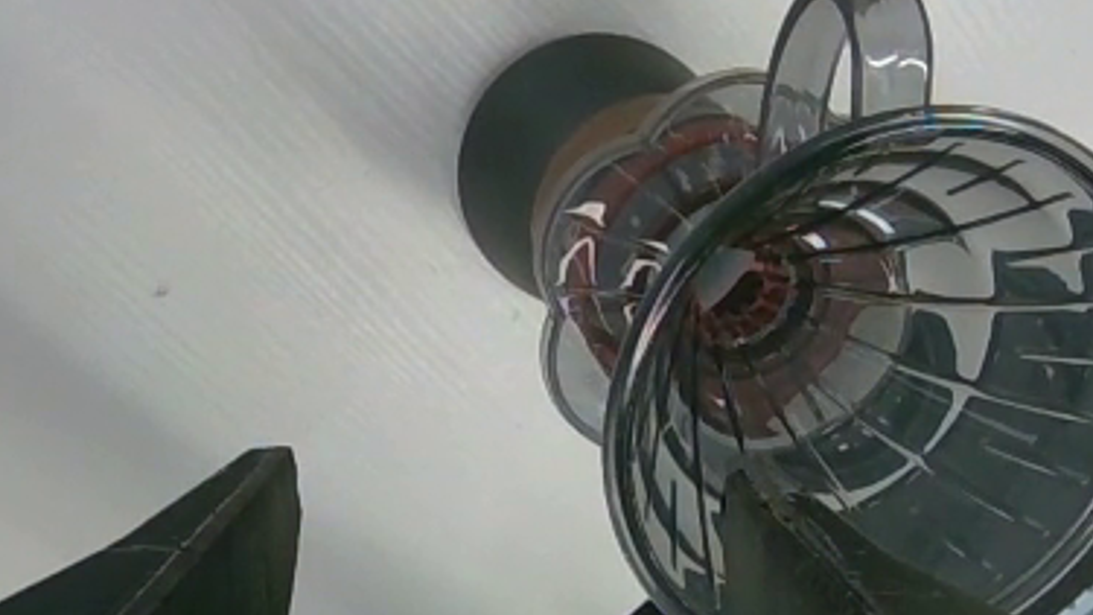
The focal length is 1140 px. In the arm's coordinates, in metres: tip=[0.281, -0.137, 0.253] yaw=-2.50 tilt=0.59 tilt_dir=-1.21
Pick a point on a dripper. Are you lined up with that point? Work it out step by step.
Dripper: at (919, 371)
Spot straight below the gripper: (383, 185)
Offset right in the image: about 0.101 m
Offset up in the image: about -0.015 m
Image right, in the arm's axes = (cos(yaw), sin(yaw)) = (cos(-2.50), sin(-2.50)) = (-0.801, -0.598)
Image up, in the arm's axes = (-sin(yaw), cos(yaw)) = (0.598, -0.801)
Move = offset right * image right + offset up * image up = 0.101 * (-0.801, -0.598) + (-0.015) * (0.598, -0.801) = (-0.090, -0.048) m
Goal = tip + move = (0.281, -0.137) + (-0.090, -0.048) = (0.191, -0.185) m
Distance to move = sqrt((-0.090)^2 + (-0.048)^2) = 0.102 m
Lined up (within 0.02 m)? 0.102 >= 0.02, so no
